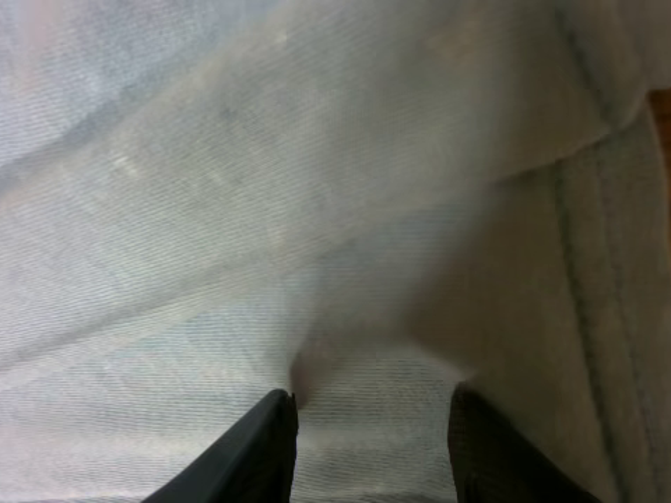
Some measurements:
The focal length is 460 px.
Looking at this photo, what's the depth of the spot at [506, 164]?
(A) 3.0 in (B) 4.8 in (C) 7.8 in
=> A
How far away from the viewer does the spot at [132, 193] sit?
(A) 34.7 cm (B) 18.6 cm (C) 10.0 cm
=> C
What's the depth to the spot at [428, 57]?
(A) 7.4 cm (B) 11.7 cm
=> A
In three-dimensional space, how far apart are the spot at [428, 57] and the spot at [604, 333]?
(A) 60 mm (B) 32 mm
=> A
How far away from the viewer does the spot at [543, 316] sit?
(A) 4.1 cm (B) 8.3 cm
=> B
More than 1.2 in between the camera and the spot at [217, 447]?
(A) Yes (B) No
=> A
